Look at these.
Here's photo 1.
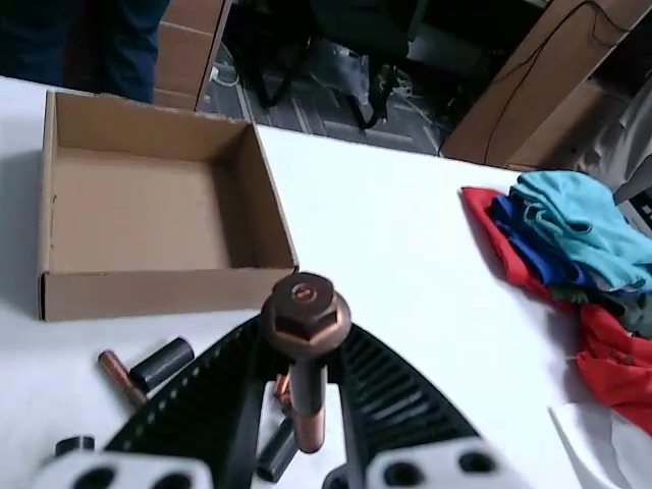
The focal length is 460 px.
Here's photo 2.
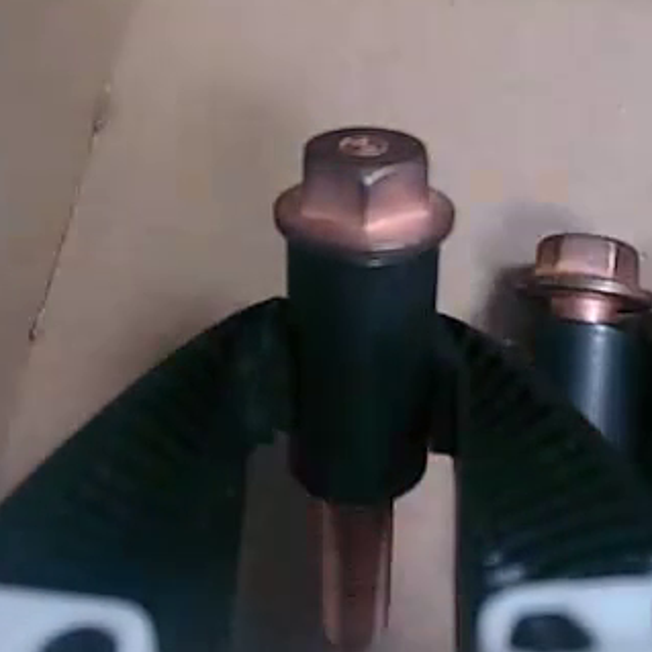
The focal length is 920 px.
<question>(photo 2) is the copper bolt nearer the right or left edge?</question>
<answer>Right.</answer>
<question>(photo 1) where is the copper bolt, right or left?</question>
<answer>Left.</answer>
